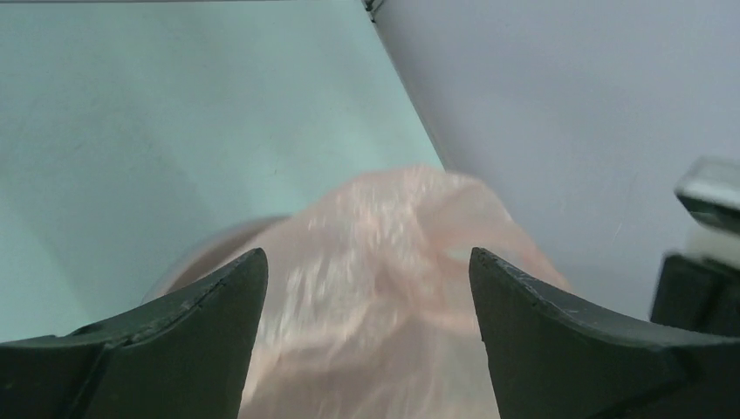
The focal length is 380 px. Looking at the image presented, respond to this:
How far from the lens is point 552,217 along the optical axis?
2.490 feet

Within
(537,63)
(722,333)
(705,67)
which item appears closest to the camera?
(722,333)

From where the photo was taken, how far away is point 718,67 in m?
0.51

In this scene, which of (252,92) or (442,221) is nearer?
(442,221)

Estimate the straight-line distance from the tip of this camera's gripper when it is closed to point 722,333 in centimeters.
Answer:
19.1

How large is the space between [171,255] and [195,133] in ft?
0.59

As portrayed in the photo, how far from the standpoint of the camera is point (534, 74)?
0.69 meters

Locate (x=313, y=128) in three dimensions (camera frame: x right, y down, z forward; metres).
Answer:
(-0.102, -0.145, 0.660)

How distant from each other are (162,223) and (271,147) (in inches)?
7.96

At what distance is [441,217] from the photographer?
25.4cm

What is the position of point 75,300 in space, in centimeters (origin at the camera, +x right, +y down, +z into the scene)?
(-33.6, 10.1, 42.0)

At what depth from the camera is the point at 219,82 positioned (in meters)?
0.59

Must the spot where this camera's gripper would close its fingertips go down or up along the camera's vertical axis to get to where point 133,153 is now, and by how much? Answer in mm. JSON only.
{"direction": "up", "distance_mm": 95}

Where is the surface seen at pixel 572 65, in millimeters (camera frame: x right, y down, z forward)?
(344, -248, 635)

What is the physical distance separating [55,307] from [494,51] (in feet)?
2.57

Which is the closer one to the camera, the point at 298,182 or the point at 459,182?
the point at 459,182

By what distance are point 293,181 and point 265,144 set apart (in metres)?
0.07

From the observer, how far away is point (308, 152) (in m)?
0.64

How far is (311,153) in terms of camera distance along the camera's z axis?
0.65m

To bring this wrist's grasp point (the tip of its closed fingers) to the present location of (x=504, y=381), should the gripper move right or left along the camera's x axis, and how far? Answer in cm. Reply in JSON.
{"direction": "right", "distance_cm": 4.1}

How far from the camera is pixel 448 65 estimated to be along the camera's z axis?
805 mm

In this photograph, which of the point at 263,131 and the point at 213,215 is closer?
the point at 213,215

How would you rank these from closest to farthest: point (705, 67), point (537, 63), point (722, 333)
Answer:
point (722, 333)
point (705, 67)
point (537, 63)

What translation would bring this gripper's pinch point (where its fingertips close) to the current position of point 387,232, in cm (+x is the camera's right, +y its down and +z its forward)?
(1.1, -0.4, 9.0)

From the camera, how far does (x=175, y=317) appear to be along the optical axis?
0.08 meters

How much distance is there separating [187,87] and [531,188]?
65.7 cm

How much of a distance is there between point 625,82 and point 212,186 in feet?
2.15
